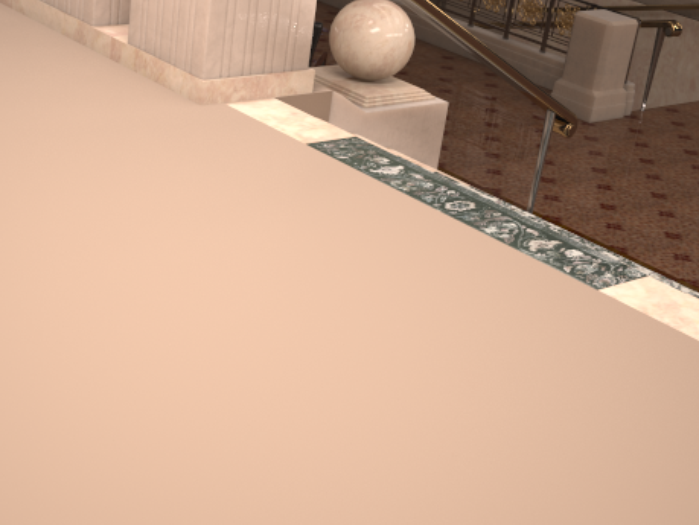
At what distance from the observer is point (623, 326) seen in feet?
16.4

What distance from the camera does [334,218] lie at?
18.4ft

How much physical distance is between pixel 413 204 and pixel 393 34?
2.18m

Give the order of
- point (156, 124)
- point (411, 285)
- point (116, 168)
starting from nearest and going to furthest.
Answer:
1. point (411, 285)
2. point (116, 168)
3. point (156, 124)

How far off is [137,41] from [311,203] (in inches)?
76.8

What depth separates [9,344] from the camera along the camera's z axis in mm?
4204

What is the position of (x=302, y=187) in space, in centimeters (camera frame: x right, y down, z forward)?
(-21, -32, 590)

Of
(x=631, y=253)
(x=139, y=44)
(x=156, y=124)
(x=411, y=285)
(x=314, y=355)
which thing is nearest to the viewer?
(x=314, y=355)

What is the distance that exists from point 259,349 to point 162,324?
1.14 ft

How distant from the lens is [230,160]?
6104 mm

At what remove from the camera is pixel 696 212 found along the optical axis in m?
9.35

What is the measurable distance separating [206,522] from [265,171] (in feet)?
9.16

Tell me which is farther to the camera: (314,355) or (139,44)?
(139,44)

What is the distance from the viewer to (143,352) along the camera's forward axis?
429 cm

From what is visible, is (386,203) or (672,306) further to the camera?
(386,203)

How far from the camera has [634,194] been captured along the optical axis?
954 centimetres

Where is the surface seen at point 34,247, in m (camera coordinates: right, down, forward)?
(-1.17, -0.06, 4.92)

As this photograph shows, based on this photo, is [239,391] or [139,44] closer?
[239,391]

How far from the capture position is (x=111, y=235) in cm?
513

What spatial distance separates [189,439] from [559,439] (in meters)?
1.15

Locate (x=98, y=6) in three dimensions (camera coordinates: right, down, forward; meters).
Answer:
(-1.39, -1.41, 7.45)

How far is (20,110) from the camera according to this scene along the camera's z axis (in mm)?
6360

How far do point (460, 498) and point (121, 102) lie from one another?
141 inches
